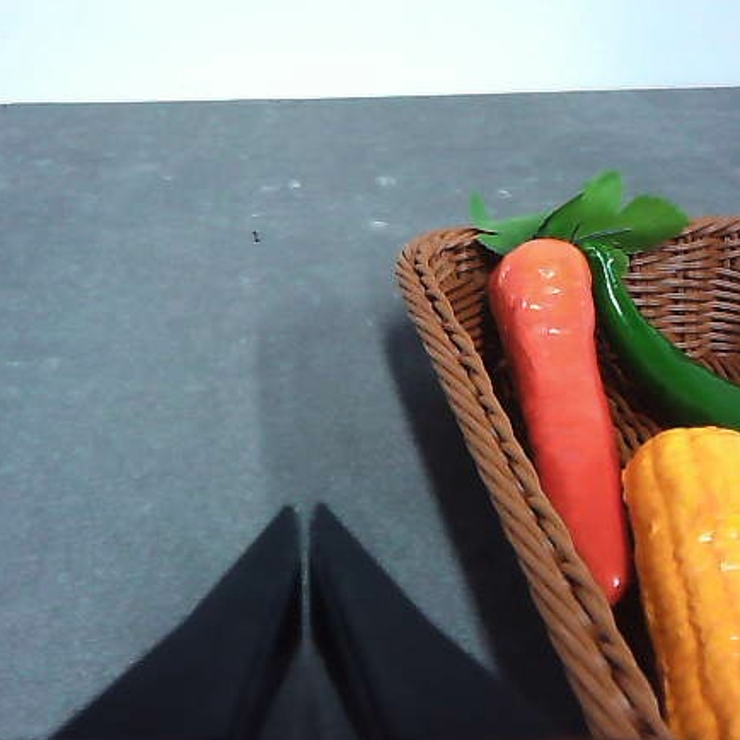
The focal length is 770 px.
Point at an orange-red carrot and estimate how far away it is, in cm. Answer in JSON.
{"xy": [541, 283], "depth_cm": 29.4}
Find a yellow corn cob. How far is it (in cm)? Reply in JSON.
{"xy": [734, 577], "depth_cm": 19.3}
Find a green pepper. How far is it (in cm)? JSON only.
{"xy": [693, 394], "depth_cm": 29.2}
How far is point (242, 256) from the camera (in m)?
0.458
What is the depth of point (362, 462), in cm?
31.0
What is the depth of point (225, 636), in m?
0.085
